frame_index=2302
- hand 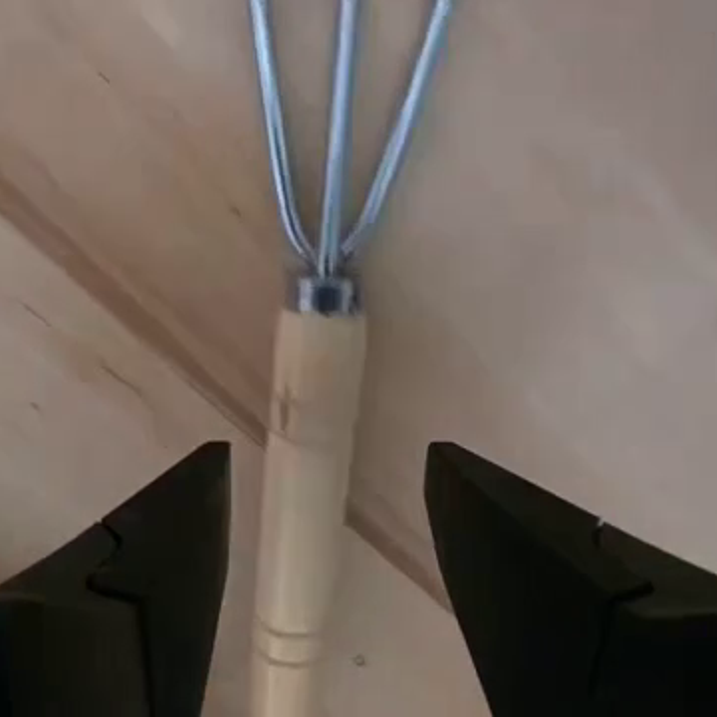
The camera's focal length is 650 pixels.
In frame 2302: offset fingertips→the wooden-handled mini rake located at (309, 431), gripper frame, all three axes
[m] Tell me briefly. 0.003 m to the left, 0.001 m up and 0.015 m forward, gripper frame.
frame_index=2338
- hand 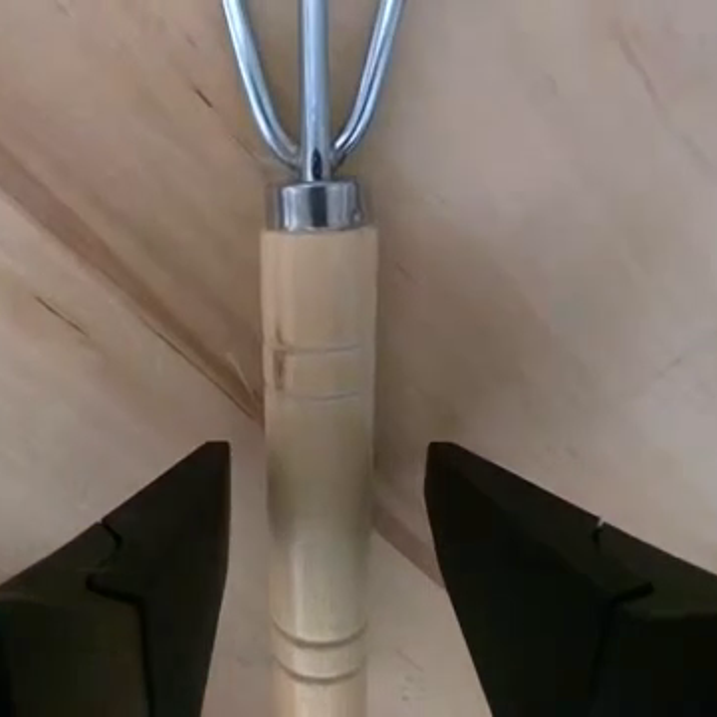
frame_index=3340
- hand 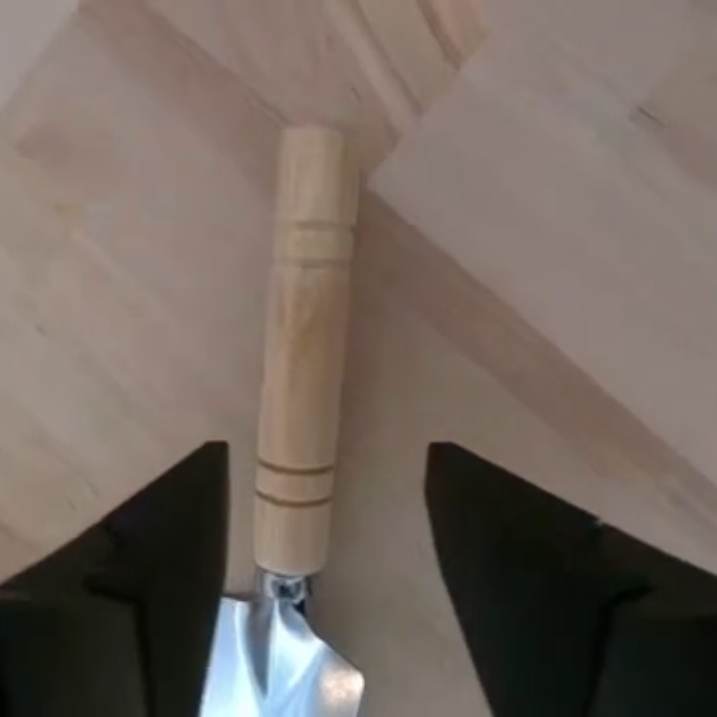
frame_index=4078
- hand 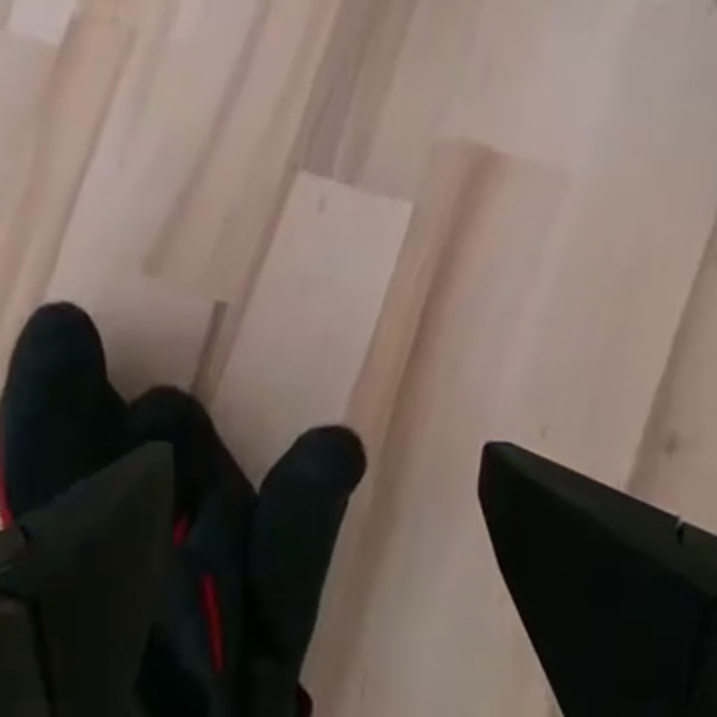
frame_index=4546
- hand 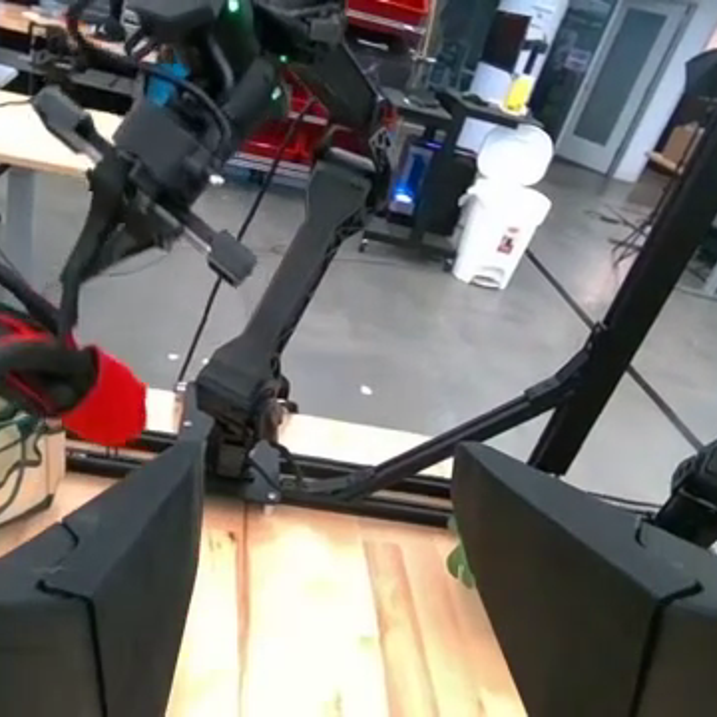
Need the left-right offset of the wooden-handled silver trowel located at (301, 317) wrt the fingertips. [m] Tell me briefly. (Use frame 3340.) 0.004 m to the left.
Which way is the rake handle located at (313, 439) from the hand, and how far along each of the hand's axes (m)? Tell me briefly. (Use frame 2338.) I'd say 0.004 m to the left, 0.011 m up and 0.008 m back.
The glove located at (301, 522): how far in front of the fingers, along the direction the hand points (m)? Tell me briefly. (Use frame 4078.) Roughly 0.045 m ahead of the tips.
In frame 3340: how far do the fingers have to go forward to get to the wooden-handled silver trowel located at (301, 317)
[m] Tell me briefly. The wooden-handled silver trowel located at (301, 317) is 0.035 m ahead.
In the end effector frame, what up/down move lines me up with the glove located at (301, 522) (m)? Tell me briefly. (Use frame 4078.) Shift 0.039 m down to line up.
